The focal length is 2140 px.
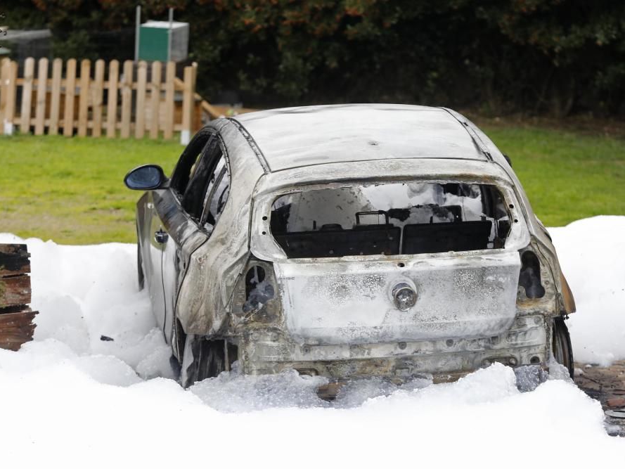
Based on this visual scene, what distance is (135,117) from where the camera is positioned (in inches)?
1391

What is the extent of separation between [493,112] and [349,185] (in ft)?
112

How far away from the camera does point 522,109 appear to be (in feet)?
145

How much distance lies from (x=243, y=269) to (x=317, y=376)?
1.93ft

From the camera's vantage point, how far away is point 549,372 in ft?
33.3

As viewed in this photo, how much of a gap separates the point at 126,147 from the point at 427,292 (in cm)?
2311

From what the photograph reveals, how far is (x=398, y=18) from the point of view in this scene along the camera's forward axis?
4169 cm

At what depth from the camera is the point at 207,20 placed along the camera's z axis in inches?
1646

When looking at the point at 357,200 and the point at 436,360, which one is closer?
the point at 436,360

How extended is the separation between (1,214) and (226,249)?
12.8m

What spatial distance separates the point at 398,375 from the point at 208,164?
2920 millimetres

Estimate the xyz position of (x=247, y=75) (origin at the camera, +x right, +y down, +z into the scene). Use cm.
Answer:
(-133, -327, 4415)

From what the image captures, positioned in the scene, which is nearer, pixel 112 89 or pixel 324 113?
pixel 324 113

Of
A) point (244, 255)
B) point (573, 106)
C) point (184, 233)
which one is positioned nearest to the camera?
point (244, 255)

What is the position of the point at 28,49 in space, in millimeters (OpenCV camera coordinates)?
(-5427, -3533, 40947)

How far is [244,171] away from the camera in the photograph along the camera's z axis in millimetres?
10467

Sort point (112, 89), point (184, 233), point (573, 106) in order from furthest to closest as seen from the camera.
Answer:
point (573, 106), point (112, 89), point (184, 233)

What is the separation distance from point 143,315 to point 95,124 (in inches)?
768

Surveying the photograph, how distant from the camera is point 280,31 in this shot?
1614 inches

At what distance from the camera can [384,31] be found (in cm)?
4176

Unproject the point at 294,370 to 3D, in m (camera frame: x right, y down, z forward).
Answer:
(-0.08, 0.61, 9.62)

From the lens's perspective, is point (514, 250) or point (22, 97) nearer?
point (514, 250)

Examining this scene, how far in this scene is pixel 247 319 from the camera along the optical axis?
9632 mm
